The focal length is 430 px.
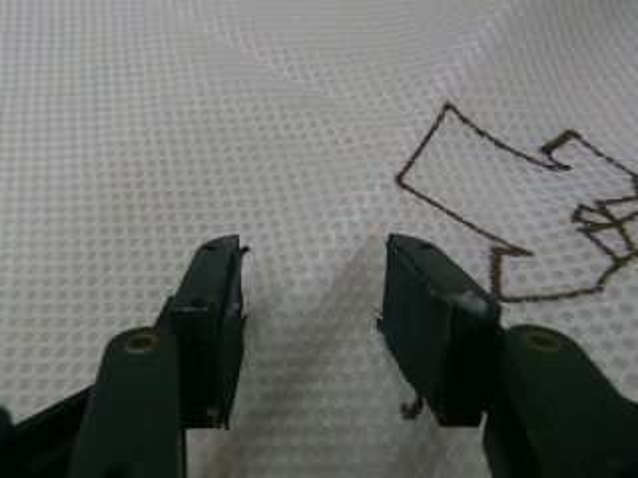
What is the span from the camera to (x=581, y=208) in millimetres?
146

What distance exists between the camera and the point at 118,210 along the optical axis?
140 mm

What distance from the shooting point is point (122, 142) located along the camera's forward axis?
15.3 centimetres

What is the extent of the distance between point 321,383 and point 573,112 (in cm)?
14.0

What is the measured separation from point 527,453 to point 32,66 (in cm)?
21.0

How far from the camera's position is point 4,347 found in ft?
0.390

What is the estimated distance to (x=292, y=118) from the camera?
16.0 centimetres

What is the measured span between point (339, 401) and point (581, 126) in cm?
13.6

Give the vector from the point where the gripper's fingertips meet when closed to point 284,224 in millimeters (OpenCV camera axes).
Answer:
(-10, -12, 21)

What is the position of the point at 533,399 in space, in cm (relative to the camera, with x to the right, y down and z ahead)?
(2.9, 2.2, 6.1)

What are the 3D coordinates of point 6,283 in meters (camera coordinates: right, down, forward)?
(-0.099, 0.014, 0.127)

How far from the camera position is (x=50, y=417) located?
5.9 cm

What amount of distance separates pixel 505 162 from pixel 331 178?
6.1 centimetres

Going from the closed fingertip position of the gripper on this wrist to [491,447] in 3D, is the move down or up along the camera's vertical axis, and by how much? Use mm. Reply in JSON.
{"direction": "down", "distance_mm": 27}

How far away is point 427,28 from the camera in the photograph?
186 millimetres

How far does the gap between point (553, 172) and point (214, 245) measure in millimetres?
121

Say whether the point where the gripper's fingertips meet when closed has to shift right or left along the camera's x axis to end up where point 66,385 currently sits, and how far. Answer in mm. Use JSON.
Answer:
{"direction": "left", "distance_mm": 58}

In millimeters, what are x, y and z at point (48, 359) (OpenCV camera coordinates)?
(-76, 34, 115)

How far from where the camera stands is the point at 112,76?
6.63 inches

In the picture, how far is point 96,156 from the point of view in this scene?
0.490 ft

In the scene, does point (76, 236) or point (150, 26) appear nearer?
point (76, 236)

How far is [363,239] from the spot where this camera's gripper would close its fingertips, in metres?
0.018

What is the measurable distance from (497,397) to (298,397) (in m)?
0.043
